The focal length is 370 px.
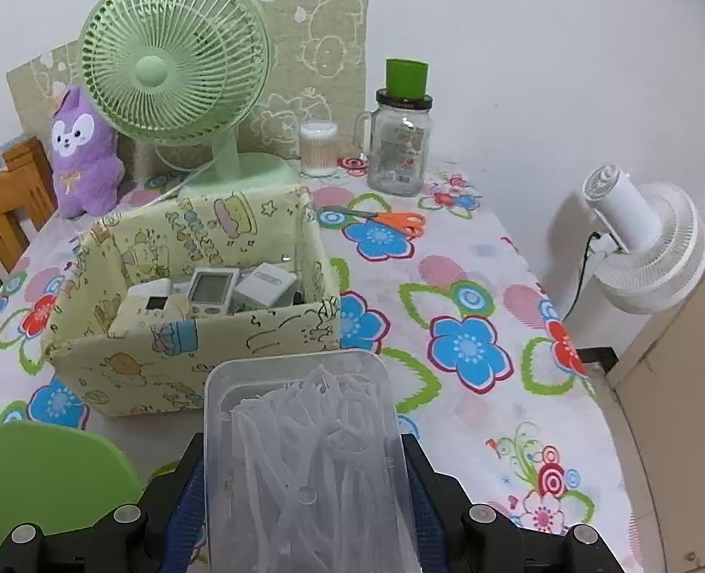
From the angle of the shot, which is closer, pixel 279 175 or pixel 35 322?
pixel 35 322

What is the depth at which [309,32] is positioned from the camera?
17.79 inches

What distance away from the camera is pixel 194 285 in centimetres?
30.9

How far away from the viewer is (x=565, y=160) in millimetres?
636

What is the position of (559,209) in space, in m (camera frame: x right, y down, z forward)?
(0.462, -0.187, 0.720)

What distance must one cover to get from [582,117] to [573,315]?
655 millimetres

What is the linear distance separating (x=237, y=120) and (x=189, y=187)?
165 millimetres

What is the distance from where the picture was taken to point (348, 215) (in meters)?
0.455

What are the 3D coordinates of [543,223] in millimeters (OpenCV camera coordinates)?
(427, -155, 742)

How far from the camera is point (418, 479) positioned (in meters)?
0.088

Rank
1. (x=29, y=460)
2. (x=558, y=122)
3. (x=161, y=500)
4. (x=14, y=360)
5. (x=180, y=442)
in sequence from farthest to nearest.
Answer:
1. (x=558, y=122)
2. (x=14, y=360)
3. (x=180, y=442)
4. (x=29, y=460)
5. (x=161, y=500)

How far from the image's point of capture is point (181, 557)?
2.45 inches

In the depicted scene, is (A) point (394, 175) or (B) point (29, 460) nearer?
(B) point (29, 460)

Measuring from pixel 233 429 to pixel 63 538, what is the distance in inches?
2.53

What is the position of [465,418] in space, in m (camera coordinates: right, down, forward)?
(0.090, 0.098, 0.263)

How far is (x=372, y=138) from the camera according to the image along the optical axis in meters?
0.466

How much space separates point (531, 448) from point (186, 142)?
45.7cm

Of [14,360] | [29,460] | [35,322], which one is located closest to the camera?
[29,460]

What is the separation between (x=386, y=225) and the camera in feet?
1.457

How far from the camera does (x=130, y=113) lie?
0.311m

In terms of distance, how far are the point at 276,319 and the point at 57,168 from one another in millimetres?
500

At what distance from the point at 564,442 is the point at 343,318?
0.735 feet
